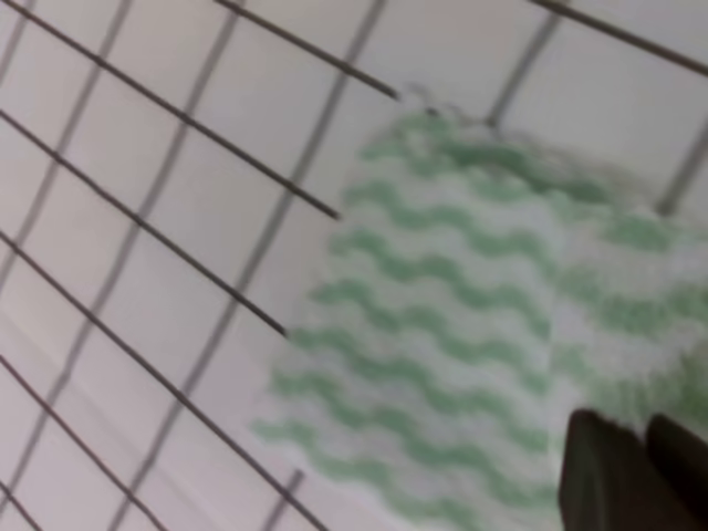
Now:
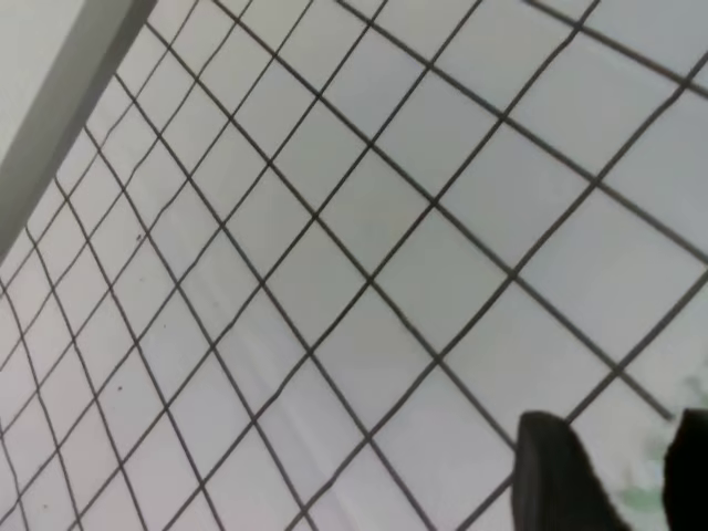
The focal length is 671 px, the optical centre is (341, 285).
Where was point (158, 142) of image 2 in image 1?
out of view
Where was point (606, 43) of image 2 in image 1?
out of view
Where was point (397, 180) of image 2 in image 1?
[85, 67]
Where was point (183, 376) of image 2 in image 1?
out of view
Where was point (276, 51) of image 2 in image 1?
out of view
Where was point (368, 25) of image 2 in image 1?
out of view
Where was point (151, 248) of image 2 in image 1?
out of view
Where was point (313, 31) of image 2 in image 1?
out of view
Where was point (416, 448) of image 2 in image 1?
[149, 323]
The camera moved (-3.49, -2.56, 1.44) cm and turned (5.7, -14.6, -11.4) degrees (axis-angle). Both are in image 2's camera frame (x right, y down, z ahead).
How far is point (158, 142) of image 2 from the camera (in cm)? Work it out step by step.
In image 1: out of view, so can't triangulate
Depth ≈ 37.2 cm
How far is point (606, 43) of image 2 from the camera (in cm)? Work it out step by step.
In image 1: out of view, so can't triangulate
Depth ≈ 22.3 cm
